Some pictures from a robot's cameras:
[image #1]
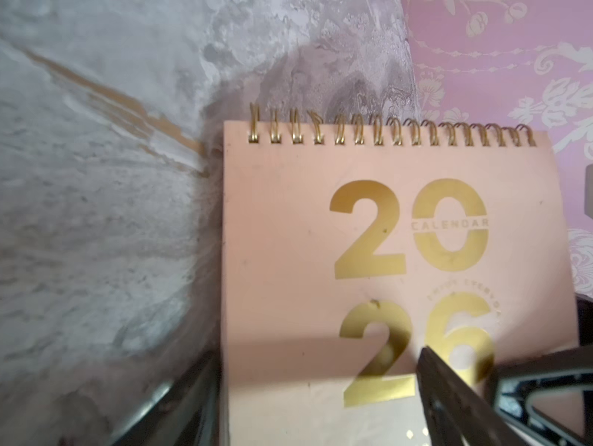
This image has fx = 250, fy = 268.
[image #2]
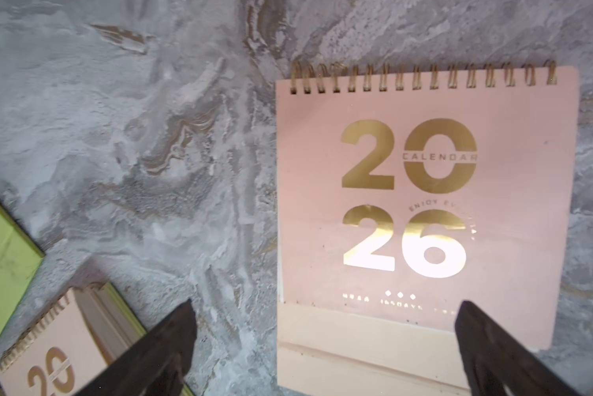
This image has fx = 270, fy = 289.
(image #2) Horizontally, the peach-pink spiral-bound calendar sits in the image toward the right.
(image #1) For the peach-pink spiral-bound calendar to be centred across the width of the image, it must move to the left.
